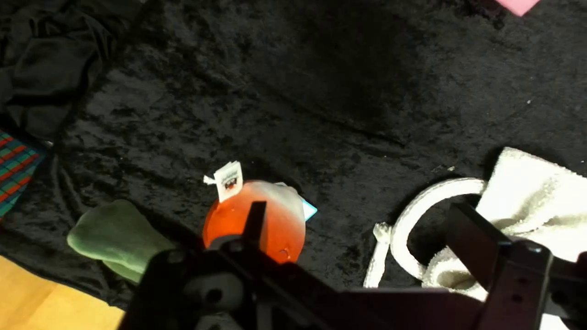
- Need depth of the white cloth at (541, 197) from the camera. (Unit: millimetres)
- Roughly 254 millimetres from the viewpoint.
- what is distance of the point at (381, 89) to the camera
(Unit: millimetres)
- Looks like 242 millimetres.
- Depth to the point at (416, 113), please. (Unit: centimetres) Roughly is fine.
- The depth is 25 centimetres.
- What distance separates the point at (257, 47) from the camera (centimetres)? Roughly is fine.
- Maybe 23 centimetres.
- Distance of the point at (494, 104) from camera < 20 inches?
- Yes
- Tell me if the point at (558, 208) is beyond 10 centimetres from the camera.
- Yes
